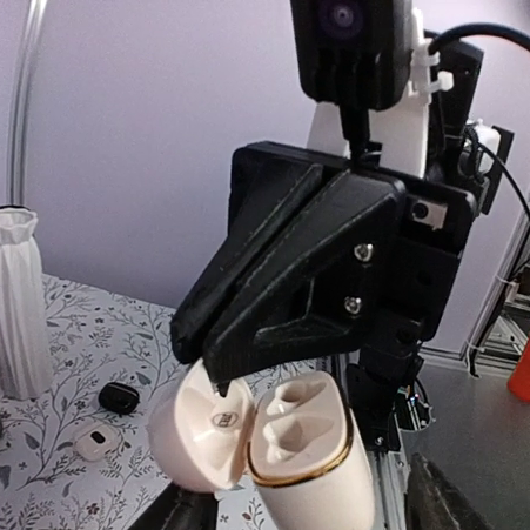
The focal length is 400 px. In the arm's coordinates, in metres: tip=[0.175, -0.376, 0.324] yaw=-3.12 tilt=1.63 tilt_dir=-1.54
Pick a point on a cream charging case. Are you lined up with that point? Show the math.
Cream charging case: at (299, 443)
Going straight down, the gripper lands at: (311, 479)
Offset right in the picture ≈ -0.008 m
Offset up in the picture ≈ -0.011 m, after correcting for the viewing angle (in raw pixels, the point is above the landing spot)
Picture right, in the arm's axes = (cos(yaw), sin(yaw)) = (cos(-3.12), sin(-3.12)) = (-1.000, -0.022)
Picture up, in the arm's axes = (-sin(yaw), cos(yaw)) = (0.022, -1.000)
Move = offset right * picture right + offset up * picture up = -0.008 * (-1.000, -0.022) + (-0.011) * (0.022, -1.000) = (0.008, 0.011) m
Target = tip + move = (0.175, -0.376) + (0.008, 0.011) = (0.183, -0.365) m
Distance to move = sqrt(0.008^2 + 0.011^2) = 0.014 m
Lined up (within 0.02 m)? 0.014 < 0.02, so yes
